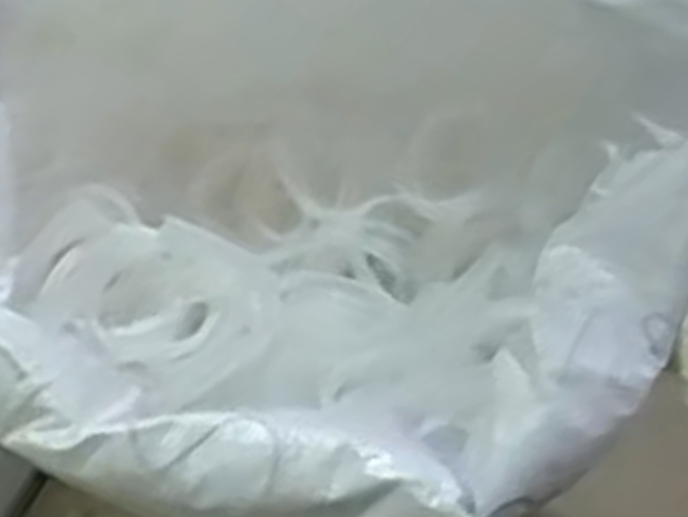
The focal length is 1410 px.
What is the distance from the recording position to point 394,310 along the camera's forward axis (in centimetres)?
68.9

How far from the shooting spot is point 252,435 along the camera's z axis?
56.2 cm

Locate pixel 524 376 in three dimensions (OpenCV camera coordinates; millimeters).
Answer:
(73, 47, 572)

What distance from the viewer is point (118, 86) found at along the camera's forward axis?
0.756 metres

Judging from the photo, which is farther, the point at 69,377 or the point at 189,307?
the point at 189,307

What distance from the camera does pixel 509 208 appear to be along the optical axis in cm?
70.2

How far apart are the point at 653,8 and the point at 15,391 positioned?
312 mm

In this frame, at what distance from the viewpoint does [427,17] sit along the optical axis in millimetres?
681

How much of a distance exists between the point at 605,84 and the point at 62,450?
281 millimetres

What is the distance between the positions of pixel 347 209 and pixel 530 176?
0.096m

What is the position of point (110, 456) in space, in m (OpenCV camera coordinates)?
(-0.090, 0.076, 0.556)

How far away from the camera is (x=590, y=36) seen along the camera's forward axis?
625 mm

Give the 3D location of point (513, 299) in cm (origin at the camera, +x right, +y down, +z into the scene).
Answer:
(8.1, 1.9, 67.4)

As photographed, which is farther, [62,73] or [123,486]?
[62,73]

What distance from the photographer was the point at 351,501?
0.554m

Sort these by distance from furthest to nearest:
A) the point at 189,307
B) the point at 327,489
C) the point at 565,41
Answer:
the point at 189,307, the point at 565,41, the point at 327,489

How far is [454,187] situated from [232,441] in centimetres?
21.7

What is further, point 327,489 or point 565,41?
point 565,41

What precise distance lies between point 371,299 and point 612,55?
170 millimetres

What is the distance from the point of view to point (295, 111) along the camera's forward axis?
73.4 cm

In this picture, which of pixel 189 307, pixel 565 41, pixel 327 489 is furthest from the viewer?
pixel 189 307

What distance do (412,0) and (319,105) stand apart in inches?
3.09

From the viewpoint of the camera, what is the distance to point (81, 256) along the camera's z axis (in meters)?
0.696
